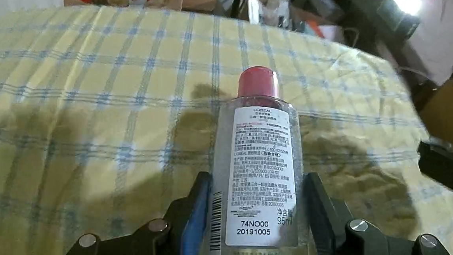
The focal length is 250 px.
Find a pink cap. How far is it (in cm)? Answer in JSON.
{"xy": [258, 80], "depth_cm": 14.6}
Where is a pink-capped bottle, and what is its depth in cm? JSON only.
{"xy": [255, 240], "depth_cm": 8.6}
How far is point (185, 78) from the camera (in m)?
0.195
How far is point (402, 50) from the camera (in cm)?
54.1
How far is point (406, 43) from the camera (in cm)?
57.6
